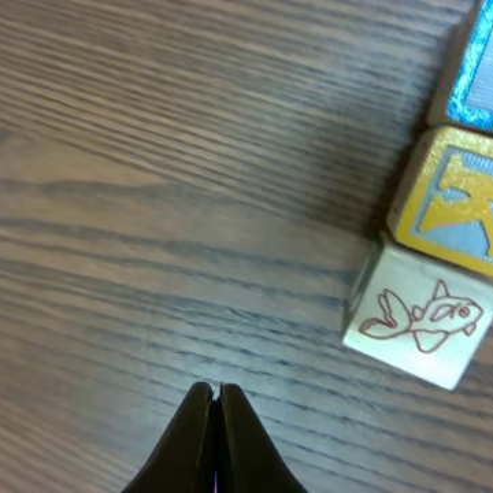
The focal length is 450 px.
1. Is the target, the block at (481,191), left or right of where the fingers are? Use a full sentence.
Relative to the gripper, the block at (481,191) is on the right.
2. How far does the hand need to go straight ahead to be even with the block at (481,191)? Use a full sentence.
The fingertips would draw even with the block at (481,191) after a forward move of 2.7 centimetres.
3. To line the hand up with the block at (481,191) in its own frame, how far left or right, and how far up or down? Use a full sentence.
The in-plane displacement from the gripper axis to the block at (481,191) amounts to 6.2 centimetres right and 4.0 centimetres up.
